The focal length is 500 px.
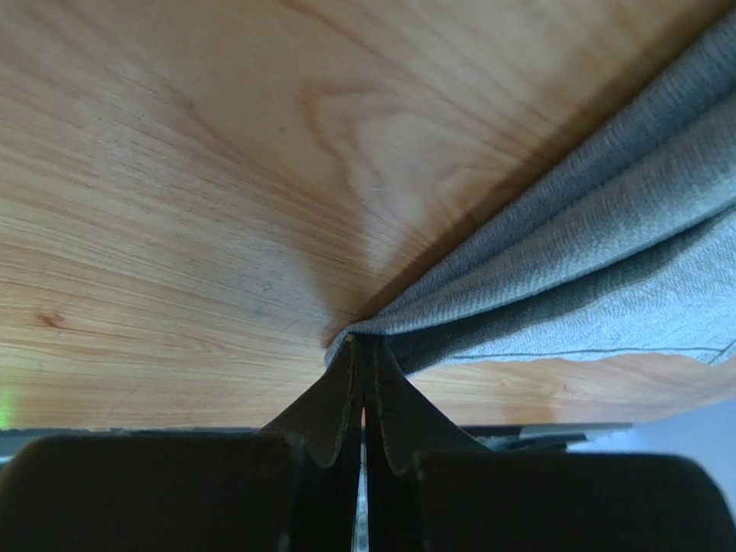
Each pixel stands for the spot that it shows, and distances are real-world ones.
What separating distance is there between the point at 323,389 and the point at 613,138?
0.070m

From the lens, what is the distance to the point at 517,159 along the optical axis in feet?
0.295

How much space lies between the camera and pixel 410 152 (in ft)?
0.270

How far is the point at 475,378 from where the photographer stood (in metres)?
0.248

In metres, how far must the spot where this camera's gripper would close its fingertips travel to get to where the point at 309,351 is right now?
0.021

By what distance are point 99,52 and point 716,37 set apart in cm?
8.2

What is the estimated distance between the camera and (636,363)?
1.003 feet

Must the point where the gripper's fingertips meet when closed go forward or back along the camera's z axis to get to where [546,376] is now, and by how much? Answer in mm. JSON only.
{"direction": "forward", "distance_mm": 134}

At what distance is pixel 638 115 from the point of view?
8.2 centimetres

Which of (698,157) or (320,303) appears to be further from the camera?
(320,303)

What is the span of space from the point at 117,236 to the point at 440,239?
0.065m

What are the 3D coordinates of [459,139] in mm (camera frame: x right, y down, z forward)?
(15, -22, 82)

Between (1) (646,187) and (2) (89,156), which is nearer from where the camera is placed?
(2) (89,156)

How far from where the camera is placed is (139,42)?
0.182ft

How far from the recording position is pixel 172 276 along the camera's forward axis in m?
0.101

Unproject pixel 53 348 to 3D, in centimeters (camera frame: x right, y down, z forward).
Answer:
(-7.6, 1.8, 11.9)

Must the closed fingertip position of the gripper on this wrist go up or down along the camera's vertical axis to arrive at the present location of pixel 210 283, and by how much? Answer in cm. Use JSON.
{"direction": "up", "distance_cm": 1.9}

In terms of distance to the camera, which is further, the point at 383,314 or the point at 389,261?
the point at 383,314

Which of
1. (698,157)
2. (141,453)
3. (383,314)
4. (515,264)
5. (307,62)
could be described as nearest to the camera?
(141,453)

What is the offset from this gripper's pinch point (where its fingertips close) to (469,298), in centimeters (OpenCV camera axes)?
(2.5, -1.5, -2.9)

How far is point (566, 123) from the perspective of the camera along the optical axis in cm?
8.4

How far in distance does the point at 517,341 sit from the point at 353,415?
0.091m

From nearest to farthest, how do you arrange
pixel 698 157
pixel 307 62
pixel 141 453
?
pixel 141 453, pixel 307 62, pixel 698 157

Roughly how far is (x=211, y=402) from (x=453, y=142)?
0.481 feet

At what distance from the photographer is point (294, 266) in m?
0.108

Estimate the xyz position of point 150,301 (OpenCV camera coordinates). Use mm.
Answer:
(-47, 6, 108)
